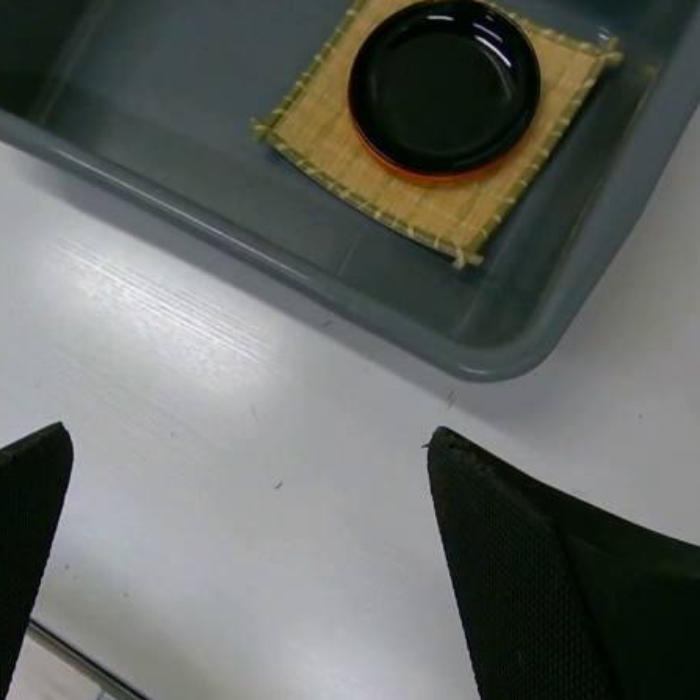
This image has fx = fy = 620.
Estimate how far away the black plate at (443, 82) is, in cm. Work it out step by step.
Actual size ≈ 15.0 cm
Edge pixels: (350, 87), (539, 87)
Size in pixels = 539 − 350 = 189 px
Depth = focal length × actual size / size in pixels = 620 × 15.0 / 189 = 49.2 cm
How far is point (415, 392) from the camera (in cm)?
50.3
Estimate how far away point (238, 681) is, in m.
0.50
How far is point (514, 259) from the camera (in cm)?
49.6
